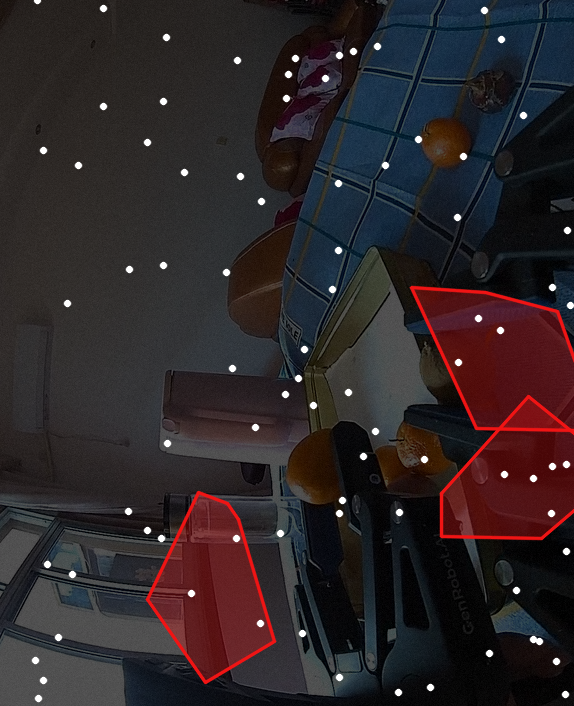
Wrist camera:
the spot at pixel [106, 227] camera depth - 7 ft
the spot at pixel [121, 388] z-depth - 8 ft
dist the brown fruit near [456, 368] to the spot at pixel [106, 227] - 9 ft
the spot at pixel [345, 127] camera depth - 1 ft
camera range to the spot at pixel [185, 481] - 8 ft
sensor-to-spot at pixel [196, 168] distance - 8 ft
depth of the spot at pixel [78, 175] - 7 ft
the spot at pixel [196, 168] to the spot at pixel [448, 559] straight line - 10 ft
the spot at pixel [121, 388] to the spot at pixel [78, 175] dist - 6 ft
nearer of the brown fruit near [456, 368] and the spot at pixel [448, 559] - the spot at pixel [448, 559]
